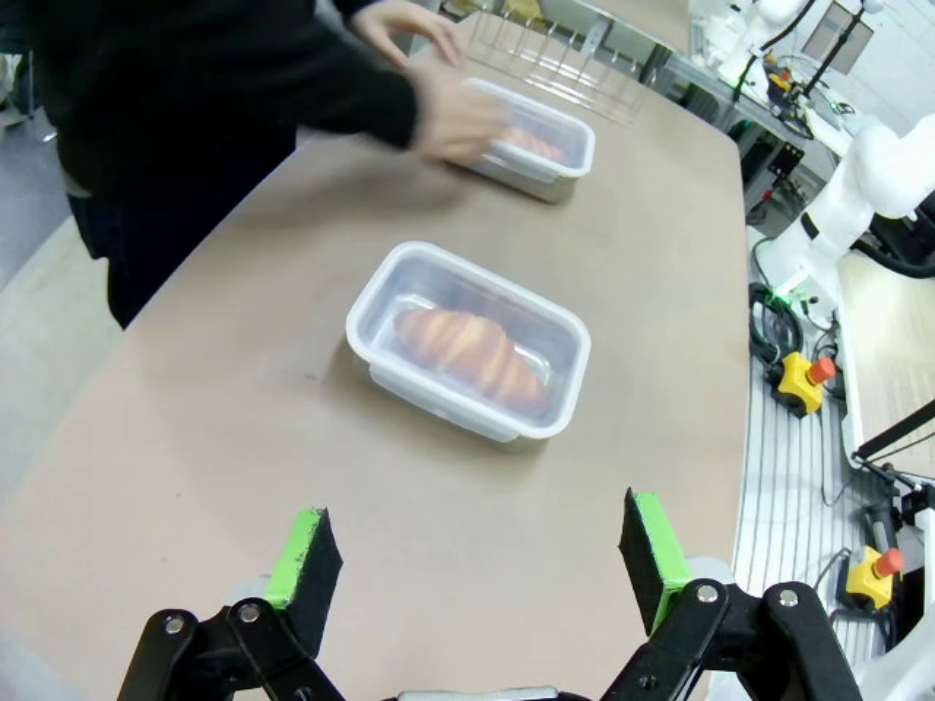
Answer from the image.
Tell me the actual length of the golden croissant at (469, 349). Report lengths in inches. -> 5.7 in
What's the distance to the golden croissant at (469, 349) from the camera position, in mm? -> 442 mm
